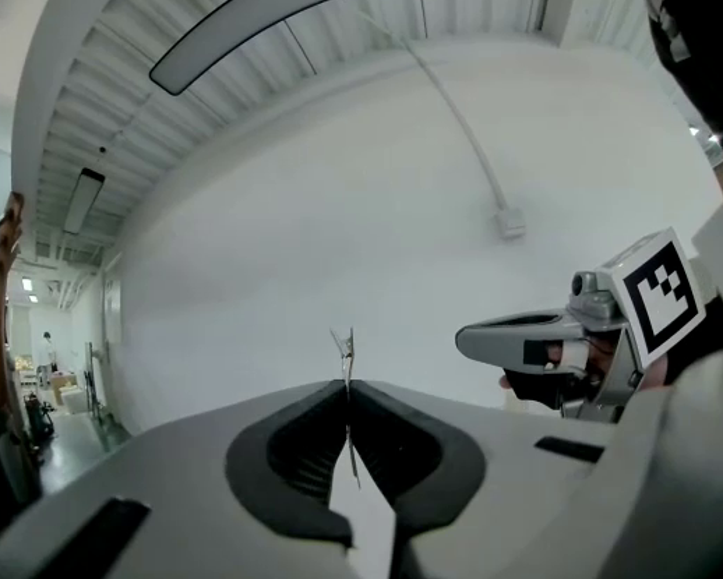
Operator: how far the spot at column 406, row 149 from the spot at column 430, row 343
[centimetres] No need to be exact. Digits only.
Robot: 72
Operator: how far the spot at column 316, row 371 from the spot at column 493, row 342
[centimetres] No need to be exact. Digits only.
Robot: 71
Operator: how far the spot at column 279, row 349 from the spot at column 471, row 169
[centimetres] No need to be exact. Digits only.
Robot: 101
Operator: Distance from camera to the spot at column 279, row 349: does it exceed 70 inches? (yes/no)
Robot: no
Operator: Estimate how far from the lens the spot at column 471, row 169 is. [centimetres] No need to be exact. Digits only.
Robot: 65
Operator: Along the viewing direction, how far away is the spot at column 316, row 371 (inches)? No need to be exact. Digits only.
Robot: 30
